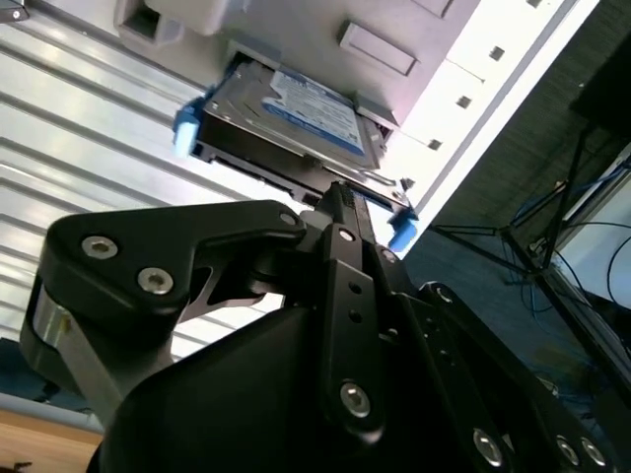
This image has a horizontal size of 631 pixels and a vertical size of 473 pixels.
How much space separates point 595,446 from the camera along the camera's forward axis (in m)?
0.080

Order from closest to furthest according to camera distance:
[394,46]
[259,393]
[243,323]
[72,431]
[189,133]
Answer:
[259,393], [189,133], [394,46], [243,323], [72,431]

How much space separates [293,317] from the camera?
0.086 meters

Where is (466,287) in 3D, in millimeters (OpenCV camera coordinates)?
(590, 205, 1505)

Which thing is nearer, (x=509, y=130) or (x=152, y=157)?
(x=152, y=157)

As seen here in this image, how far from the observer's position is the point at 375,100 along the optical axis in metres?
0.299

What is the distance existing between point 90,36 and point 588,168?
4.567ft

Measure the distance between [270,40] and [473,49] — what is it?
0.491 ft

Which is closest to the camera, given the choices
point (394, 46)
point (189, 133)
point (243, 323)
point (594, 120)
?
point (189, 133)

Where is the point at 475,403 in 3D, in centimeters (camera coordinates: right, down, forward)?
(3.1, 3.2, 7.4)

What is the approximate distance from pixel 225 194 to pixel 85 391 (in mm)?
290

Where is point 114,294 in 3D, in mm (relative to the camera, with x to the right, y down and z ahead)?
(-35, 10, 68)

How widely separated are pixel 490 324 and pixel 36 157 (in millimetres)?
1647

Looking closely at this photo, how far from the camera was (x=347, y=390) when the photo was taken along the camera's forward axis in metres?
0.065

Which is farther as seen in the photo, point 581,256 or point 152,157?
point 581,256

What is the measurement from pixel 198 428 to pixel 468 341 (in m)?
0.074

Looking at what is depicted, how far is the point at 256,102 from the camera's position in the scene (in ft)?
0.617

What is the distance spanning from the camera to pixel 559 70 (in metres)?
1.064

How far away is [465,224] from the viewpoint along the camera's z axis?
1.338 metres

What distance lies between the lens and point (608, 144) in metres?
1.178

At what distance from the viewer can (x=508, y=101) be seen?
307 mm

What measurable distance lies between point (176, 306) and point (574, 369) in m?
2.141
